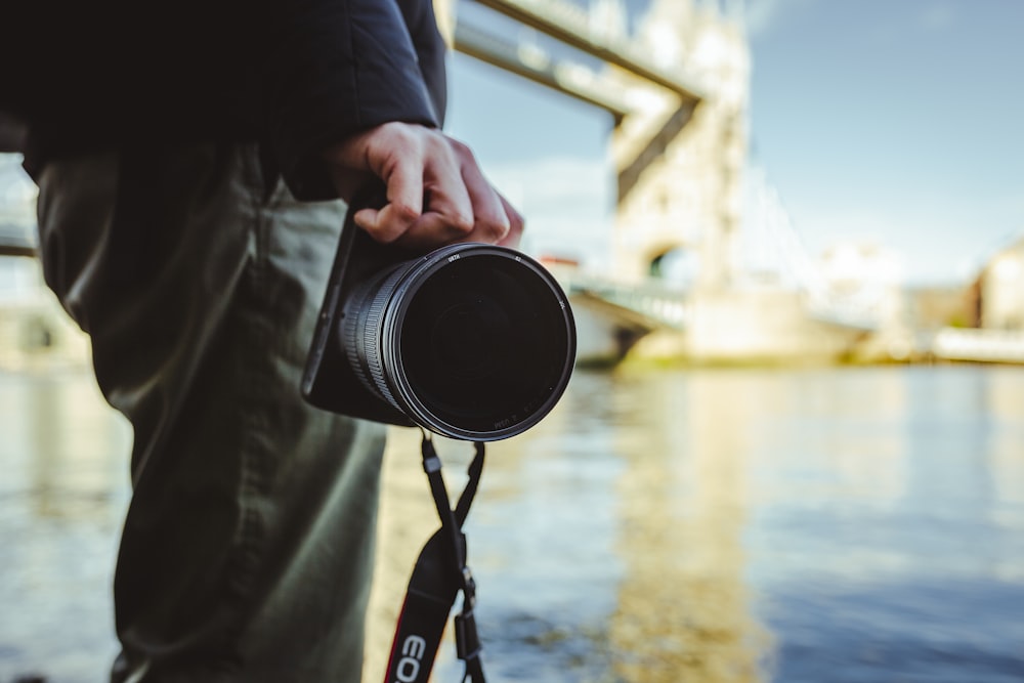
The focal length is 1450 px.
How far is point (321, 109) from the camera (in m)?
0.75
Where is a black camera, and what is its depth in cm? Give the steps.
Pixel: (439, 337)
Edge pixels: (318, 318), (574, 357)
Size in pixels = sqrt((574 - 318)^2 + (357 - 318)^2) = 259 px
Actual size ≈ 12.5 cm
Distance = focal length * actual size / size in pixels = 1450 * 12.5 / 259 = 70.0 cm
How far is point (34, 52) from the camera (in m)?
0.82
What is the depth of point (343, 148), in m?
0.75
